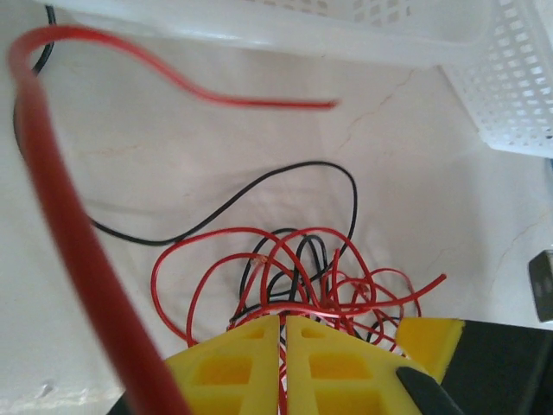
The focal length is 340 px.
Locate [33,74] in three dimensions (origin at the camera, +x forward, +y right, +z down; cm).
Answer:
(17.6, -12.8, -6.9)

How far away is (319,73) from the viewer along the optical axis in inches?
10.58

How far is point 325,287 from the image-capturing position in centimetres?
26.8

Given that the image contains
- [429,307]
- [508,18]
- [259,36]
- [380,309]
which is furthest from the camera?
[429,307]

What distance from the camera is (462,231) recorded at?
36.5 centimetres

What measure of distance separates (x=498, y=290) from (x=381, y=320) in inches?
7.86

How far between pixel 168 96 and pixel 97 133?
48 mm

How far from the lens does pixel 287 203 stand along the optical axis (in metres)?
0.255

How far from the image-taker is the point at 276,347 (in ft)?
0.238

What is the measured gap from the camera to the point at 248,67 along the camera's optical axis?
0.238 metres

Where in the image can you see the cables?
[294, 277]

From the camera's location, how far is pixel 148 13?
10.9 cm

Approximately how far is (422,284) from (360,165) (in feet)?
0.455

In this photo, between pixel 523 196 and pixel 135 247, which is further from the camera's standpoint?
pixel 523 196

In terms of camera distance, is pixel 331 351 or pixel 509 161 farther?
pixel 509 161

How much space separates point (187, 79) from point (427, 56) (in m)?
0.142

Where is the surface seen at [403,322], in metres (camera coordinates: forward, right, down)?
(0.190, 0.071, 0.065)

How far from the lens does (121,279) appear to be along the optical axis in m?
0.200
